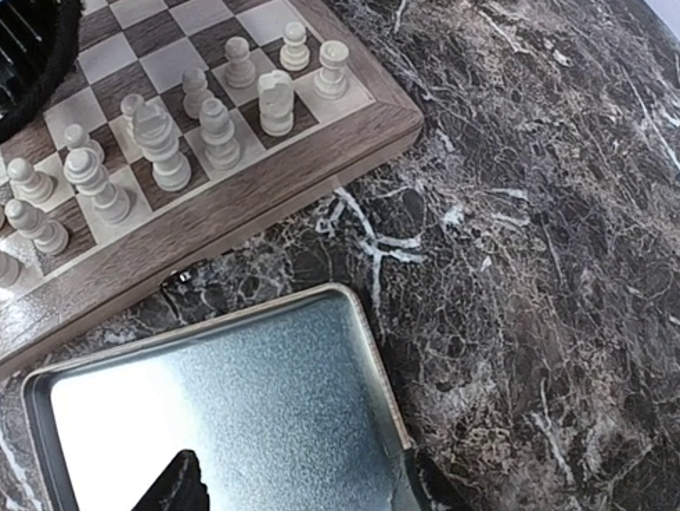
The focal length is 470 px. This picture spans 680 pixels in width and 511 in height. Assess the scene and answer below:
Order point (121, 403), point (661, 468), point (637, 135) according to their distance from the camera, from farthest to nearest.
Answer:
point (637, 135) > point (661, 468) > point (121, 403)

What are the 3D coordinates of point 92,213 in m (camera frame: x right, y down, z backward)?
(-0.116, -0.019, -0.202)

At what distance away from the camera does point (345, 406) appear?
0.700 feet

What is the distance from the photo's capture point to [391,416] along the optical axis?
0.684 feet

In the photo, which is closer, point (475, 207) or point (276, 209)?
point (276, 209)

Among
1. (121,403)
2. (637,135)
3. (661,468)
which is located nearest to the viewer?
(121,403)

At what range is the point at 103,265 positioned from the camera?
195 millimetres

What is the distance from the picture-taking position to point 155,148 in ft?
0.570

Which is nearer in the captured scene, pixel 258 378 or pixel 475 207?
pixel 258 378

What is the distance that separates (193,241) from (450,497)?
16.2 cm

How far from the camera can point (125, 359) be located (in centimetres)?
20.6

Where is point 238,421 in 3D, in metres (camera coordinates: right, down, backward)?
(-0.045, 0.077, -0.205)

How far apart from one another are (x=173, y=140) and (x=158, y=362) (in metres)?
0.103

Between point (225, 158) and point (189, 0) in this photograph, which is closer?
point (225, 158)

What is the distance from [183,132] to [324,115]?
71 millimetres

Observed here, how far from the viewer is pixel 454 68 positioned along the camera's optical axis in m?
0.283

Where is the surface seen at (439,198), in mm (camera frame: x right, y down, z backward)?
(54, -30, -253)

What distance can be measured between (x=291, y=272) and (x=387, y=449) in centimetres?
9.7

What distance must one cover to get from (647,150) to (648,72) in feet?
0.277

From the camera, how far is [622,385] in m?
0.233

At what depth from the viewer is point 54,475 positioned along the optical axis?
0.184 meters

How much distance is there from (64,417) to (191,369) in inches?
2.76

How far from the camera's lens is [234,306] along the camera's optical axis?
8.78 inches
